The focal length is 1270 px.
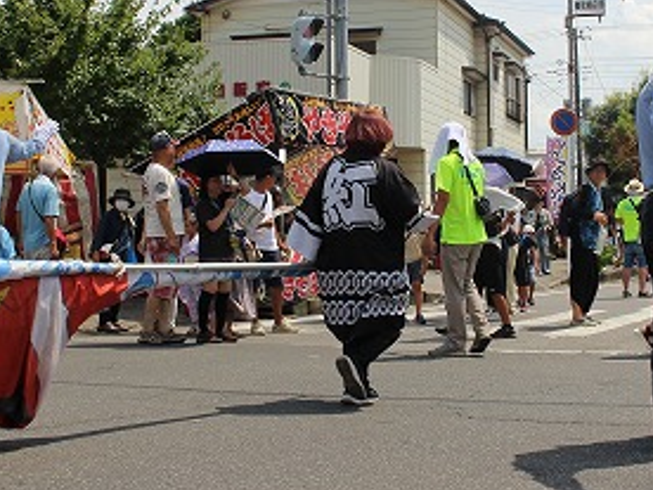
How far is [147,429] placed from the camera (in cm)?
655

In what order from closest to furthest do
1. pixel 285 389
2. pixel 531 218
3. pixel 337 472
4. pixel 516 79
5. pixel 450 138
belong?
1. pixel 337 472
2. pixel 285 389
3. pixel 450 138
4. pixel 531 218
5. pixel 516 79

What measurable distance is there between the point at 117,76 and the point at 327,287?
58.0 ft

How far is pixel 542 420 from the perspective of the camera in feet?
22.2

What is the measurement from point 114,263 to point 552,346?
5823 millimetres

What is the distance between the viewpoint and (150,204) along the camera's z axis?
1241 centimetres

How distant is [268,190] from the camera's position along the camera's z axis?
13132 millimetres

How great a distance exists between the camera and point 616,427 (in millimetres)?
6555

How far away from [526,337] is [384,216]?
5.29 m

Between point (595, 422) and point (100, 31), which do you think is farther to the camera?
point (100, 31)

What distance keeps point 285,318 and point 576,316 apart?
3.29 metres

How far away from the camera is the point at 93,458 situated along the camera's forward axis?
5.79 meters

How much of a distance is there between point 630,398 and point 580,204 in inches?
251

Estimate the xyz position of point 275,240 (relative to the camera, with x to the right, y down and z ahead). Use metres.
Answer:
(-0.54, -0.05, 13.41)

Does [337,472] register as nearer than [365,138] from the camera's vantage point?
Yes

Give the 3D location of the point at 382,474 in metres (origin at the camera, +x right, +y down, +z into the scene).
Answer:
(0.23, 0.96, 5.39)

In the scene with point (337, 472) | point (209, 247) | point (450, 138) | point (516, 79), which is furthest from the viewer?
point (516, 79)

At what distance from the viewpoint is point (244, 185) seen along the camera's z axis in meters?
13.8

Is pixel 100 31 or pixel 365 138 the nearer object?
pixel 365 138

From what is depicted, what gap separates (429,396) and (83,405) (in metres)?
2.06

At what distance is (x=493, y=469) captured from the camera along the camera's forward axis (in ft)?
18.0

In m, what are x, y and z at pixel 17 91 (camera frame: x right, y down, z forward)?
(-3.95, -1.97, 16.21)

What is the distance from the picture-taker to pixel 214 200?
12290mm
